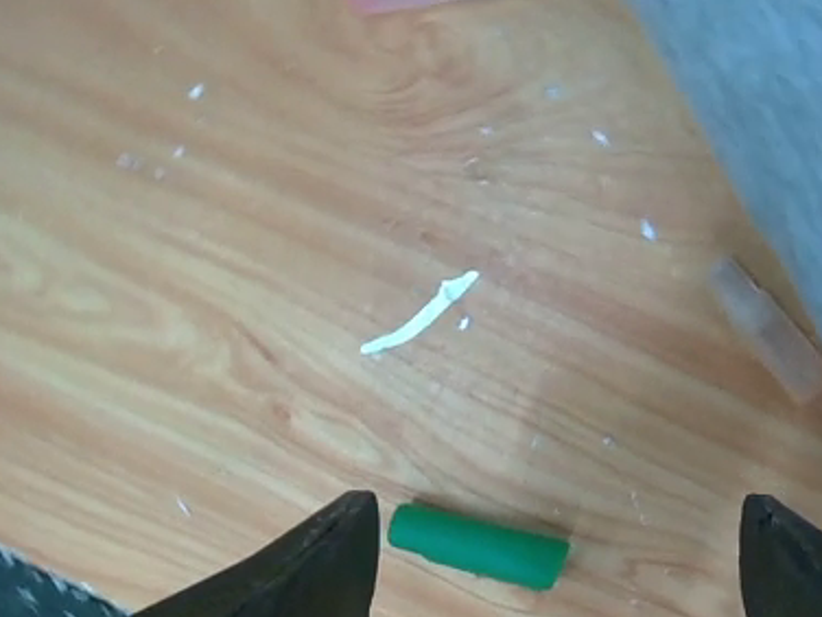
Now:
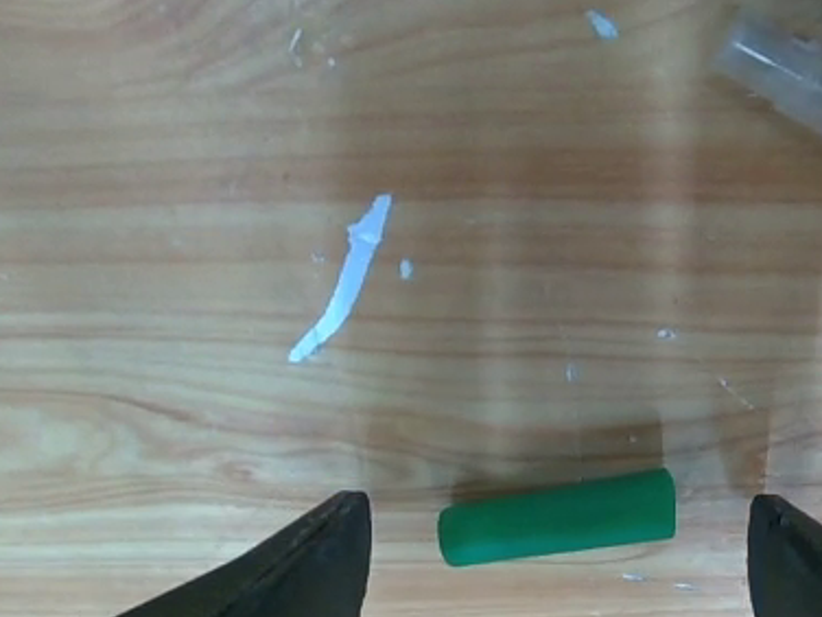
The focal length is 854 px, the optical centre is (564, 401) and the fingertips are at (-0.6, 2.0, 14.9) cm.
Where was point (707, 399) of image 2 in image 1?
[617, 503]
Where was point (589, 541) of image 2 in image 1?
[491, 571]
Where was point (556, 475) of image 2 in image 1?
[493, 516]
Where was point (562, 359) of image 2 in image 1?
[534, 430]
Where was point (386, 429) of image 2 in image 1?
[395, 427]
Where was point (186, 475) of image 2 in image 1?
[246, 399]
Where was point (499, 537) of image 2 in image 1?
[431, 538]
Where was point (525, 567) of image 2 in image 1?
[437, 582]
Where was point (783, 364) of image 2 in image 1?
[673, 499]
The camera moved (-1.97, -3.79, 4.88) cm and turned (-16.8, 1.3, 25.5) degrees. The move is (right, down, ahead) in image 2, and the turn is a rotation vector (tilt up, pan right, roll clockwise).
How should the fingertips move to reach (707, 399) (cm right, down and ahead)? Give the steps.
In image 1: (617, 503)
Lens distortion: small
Without the rotation = (617, 503) rotated by (16.8, -1.3, -25.5) degrees = (582, 230)
Disparity in y = 230 - 399 = -169 px
Pixels from centre = 230 - 401 = -171 px
Depth = (focal length * move down - pixels from centre * move ahead) / disparity = (854 * (-3.79) - (-171) * 4.88) / (-169) = (-3236.66 - (-834.48)) / (-169) = -2402.18 / (-169) = 14.2 cm
Right of the camera = (x - centre x) * depth / focal length = (707 - 564) * 14.2 / 854 = 2.4 cm
Down from the camera = (y - centre y) * depth / focal length = (399 - 401) * 14.2 / 854 = 0.0 cm
From the fingertips = (right, down, depth) - fingertips = (2.4, 0.0, 14.2) - (-0.6, 2.0, 14.9) = (3.0, -2.0, -0.7) cm
Between the fingers? maybe
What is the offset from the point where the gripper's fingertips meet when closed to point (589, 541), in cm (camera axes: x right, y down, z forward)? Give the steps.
In image 1: (491, 571)
Lens distortion: small
Without the rotation = (491, 571) rotated by (16.8, -1.3, -25.5) degrees = (498, 345)
Disparity in y = 345 - 541 = -196 px
Pixels from centre = 345 - 401 = -56 px
Depth = (focal length * move down - pixels from centre * move ahead) / disparity = (854 * (-3.79) - (-56) * 4.88) / (-196) = (-3236.66 - (-273.28)) / (-196) = -2963.38 / (-196) = 15.1 cm
Right of the camera = (x - centre x) * depth / focal length = (589 - 564) * 15.1 / 854 = 0.4 cm
Down from the camera = (y - centre y) * depth / focal length = (541 - 401) * 15.1 / 854 = 2.5 cm
From the fingertips = (right, down, depth) - fingertips = (0.4, 2.5, 15.1) - (-0.6, 2.0, 14.9) = (1.0, 0.5, 0.2) cm
Between the fingers? yes
